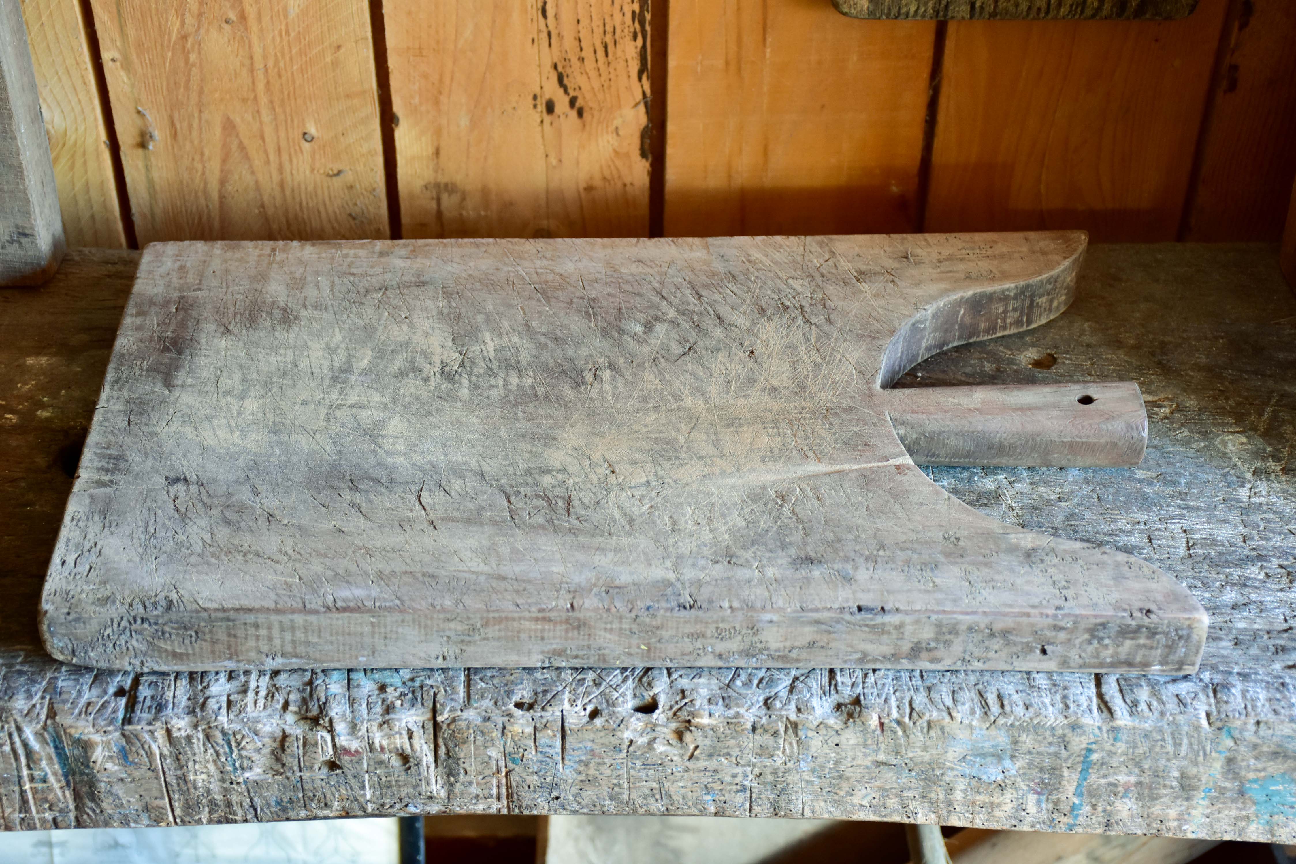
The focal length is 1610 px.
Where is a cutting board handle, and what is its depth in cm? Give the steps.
Position in the image: (1024, 425)
Endpoints: (892, 422), (1146, 425)
Apparent size = √((1146 − 892)² + (425 − 422)²) = 254 px
Physical size ≈ 12.5 cm
Distance = focal length × physical size / apparent size = 1610 × 12.5 / 254 = 79.2 cm
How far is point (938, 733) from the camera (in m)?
0.695
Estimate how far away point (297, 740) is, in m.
0.695
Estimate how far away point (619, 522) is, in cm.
72.1
